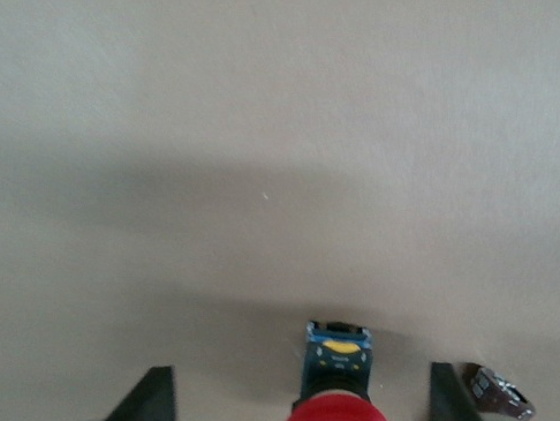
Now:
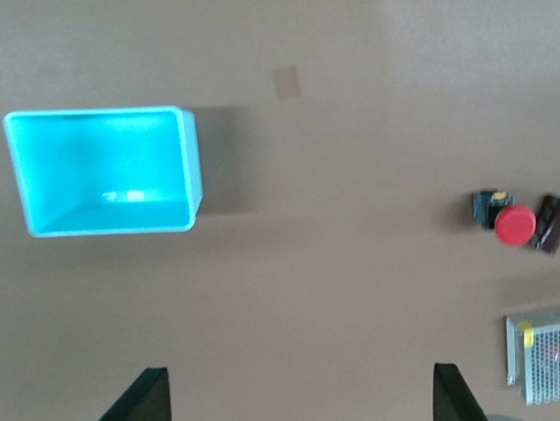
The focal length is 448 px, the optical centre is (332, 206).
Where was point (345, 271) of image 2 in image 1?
[1, 420]
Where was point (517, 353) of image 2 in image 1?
out of view
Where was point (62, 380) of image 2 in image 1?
out of view
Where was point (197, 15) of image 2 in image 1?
out of view
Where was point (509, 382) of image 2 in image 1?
out of view
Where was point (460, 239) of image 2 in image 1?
[266, 413]
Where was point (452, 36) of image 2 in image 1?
out of view
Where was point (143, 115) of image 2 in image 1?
out of view
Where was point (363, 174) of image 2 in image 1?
[76, 220]
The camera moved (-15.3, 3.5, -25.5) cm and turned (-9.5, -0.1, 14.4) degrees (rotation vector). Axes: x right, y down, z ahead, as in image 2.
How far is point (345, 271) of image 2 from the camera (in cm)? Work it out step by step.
Same point in image 1: (1, 420)
Lens distortion: small
Corrected for the turn = (1, 420) rotated by (9.5, 0.1, -14.4) degrees = (77, 403)
Shift in x = 77 − 345 = -268 px
Pixels from centre = 77 − 332 = -255 px
Depth = (focal length × move right − pixels from centre × move ahead) ÷ shift = (448 × (-15.3) − (-255) × (-25.5)) ÷ (-268) = (-6854.4 − 6502.5) ÷ (-268) = -13356.9 ÷ (-268) = 49.8 cm
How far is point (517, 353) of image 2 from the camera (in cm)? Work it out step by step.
Same point in image 1: out of view, so can't triangulate
Depth ≈ 51.3 cm
